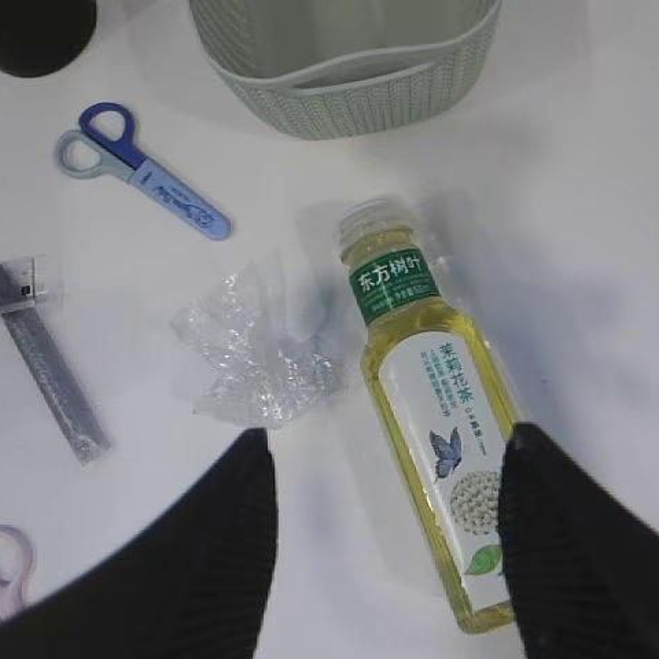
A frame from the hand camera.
<question>In the wrist camera image, what side-to-side and up-down translation aligns the tool tip with the basket near (x=324, y=69)? Give it in cm. Round it. Answer in a sentence.</question>
<answer>Before approaching the basket near (x=324, y=69), the arm must first move 2 cm left and 4 cm up.</answer>
<question>How far must the jaws travel forward to reach the level of the scissors near (x=122, y=161)? Give it in cm. Round it. Answer in a sentence.</question>
<answer>Counting only the direction the gripper points, the scissors near (x=122, y=161) is ahead of the jaw tips by 31 cm.</answer>
<question>How much do the fingers need to go left or right to get in line with the bottle near (x=440, y=394)? Give it in cm. Round it. Answer in a sentence.</question>
<answer>I need to move sideways to line up with the bottle near (x=440, y=394), and the move is 3 cm right.</answer>
